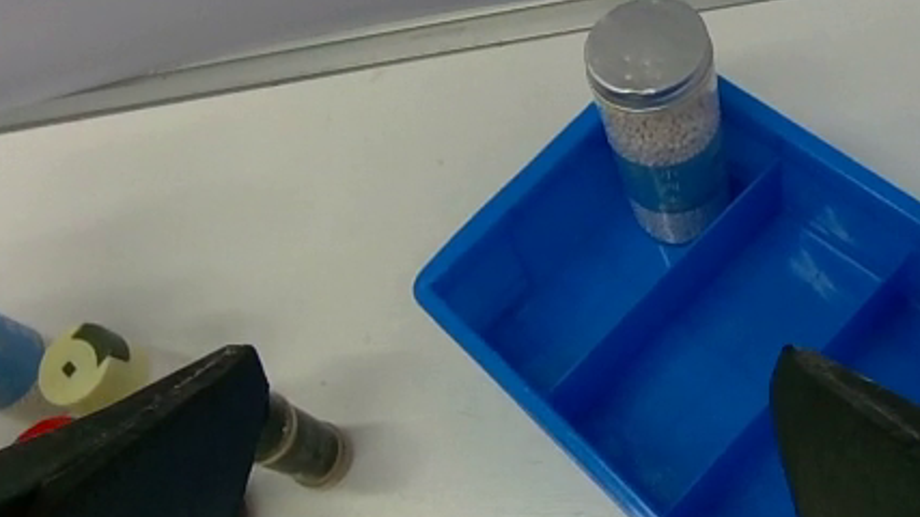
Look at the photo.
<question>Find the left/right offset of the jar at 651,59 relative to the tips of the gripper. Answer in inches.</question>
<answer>right: 2.4 in</answer>
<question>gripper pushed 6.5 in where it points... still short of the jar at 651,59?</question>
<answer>yes</answer>
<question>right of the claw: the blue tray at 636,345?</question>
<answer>yes</answer>
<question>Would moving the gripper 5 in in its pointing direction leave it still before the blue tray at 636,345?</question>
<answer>yes</answer>
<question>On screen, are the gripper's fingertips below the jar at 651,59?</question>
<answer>yes</answer>
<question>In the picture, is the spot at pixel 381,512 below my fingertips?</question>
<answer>yes</answer>
